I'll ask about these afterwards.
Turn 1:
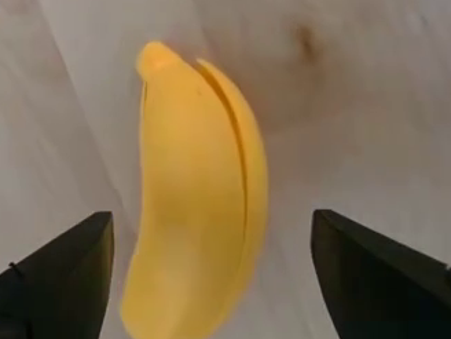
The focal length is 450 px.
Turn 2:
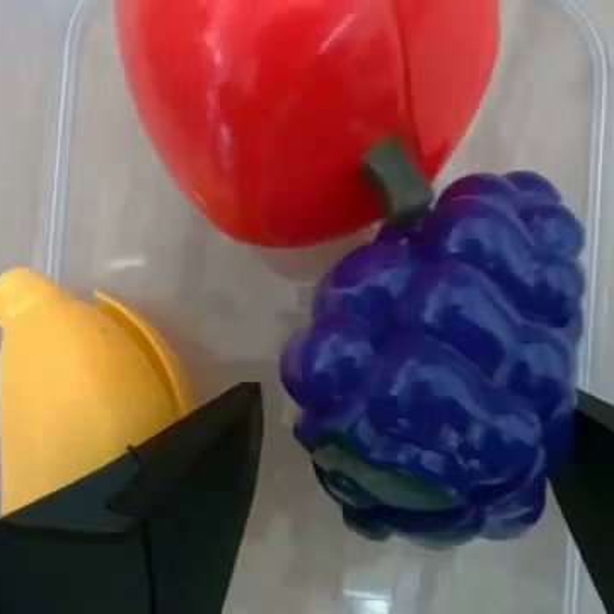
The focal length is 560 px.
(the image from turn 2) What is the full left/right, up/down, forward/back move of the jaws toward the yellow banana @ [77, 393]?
left: 5.5 cm, up: 1.1 cm, back: 1.5 cm

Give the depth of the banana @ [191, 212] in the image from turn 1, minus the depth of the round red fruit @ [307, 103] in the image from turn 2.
4.7 cm

